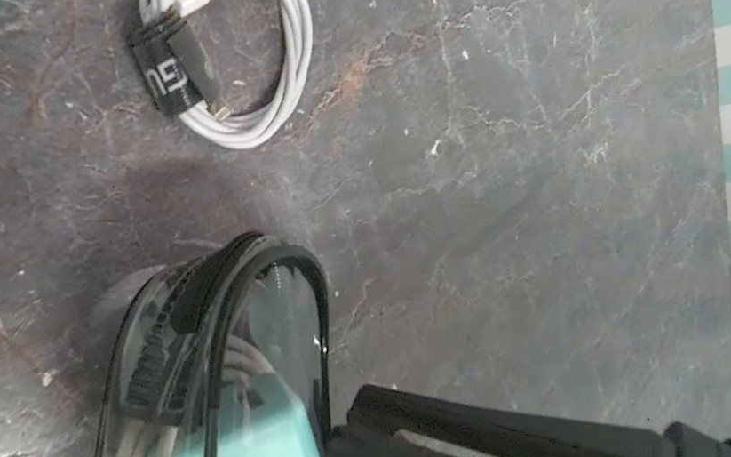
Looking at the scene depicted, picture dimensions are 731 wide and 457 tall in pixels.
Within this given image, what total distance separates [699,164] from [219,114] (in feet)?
1.43

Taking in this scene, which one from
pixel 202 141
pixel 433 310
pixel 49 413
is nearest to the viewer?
pixel 49 413

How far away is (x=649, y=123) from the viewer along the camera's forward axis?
457 mm

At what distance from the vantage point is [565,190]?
0.36 meters

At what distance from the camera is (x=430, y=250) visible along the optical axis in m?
0.27

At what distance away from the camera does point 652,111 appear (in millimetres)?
461

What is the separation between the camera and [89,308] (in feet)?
0.48

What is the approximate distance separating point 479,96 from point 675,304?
253 mm

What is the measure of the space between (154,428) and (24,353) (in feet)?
0.13

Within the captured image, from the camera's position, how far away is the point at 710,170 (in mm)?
545

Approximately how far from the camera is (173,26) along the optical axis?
15.1 centimetres

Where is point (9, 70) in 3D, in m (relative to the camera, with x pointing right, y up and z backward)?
(-0.088, 0.037, -0.131)

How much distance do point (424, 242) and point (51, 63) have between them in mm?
167

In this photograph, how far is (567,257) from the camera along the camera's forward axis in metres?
0.36

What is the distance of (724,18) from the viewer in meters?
0.60

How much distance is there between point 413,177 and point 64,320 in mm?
157

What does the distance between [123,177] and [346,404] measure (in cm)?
11.6

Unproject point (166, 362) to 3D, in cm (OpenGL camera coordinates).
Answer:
(-4.6, -2.9, -13.1)

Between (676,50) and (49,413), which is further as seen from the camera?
(676,50)

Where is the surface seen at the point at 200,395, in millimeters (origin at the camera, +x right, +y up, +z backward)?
(-36, -34, -127)

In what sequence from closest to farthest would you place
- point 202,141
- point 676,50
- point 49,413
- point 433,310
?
point 49,413 < point 202,141 < point 433,310 < point 676,50

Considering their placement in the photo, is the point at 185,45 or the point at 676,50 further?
the point at 676,50

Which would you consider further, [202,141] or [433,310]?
[433,310]
